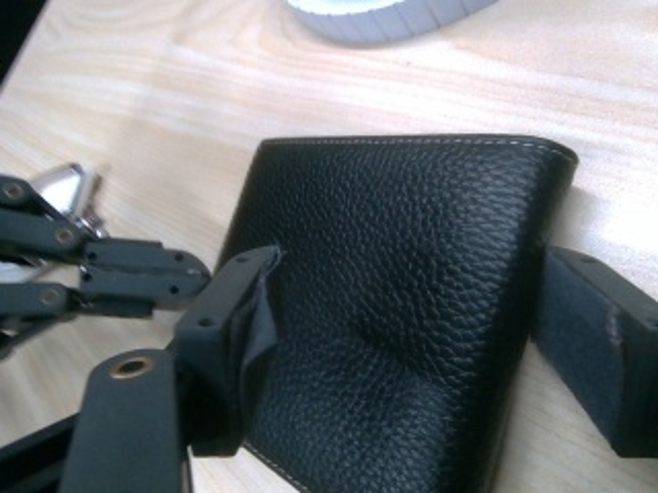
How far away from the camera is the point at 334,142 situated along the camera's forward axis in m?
0.145

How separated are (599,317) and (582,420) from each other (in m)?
0.040

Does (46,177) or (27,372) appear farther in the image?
(46,177)

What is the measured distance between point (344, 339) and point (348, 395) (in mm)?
14

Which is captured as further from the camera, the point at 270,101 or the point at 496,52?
the point at 270,101

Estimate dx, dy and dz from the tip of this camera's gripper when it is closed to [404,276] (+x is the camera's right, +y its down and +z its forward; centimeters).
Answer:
(0.1, 0.1, 0.3)

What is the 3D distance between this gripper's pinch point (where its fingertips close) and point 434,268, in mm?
8

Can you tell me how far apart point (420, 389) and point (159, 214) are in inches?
6.42

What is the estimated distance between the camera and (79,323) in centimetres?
23.2

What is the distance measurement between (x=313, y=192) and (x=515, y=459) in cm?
9.3

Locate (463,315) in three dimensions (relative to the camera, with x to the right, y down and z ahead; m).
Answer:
(0.031, 0.016, 0.102)

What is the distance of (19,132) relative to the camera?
380 mm

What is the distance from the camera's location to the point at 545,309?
0.307ft

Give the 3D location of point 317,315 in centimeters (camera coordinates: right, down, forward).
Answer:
(-0.3, 2.0, 12.9)

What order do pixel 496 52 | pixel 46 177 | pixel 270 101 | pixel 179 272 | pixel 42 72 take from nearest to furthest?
1. pixel 496 52
2. pixel 179 272
3. pixel 270 101
4. pixel 46 177
5. pixel 42 72

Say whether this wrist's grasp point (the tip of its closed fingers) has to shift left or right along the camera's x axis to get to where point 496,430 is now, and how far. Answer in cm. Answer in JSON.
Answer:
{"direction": "right", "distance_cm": 1.9}

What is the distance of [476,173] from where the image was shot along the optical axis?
0.110 m

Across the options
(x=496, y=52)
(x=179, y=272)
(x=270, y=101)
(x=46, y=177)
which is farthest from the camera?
(x=46, y=177)

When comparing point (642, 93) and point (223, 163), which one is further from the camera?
point (223, 163)

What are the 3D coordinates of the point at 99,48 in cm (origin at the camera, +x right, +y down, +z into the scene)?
(-16.5, -14.4, 33.7)

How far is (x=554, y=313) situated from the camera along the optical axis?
8.5 centimetres

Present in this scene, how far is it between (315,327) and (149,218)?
133 millimetres

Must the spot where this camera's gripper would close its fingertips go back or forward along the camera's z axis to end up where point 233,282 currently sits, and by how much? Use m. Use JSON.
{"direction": "back", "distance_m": 0.030}

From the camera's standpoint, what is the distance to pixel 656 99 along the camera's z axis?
0.345 feet

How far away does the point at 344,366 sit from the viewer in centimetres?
11.8

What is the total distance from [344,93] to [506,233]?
96 millimetres

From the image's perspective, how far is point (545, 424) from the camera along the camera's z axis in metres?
0.099
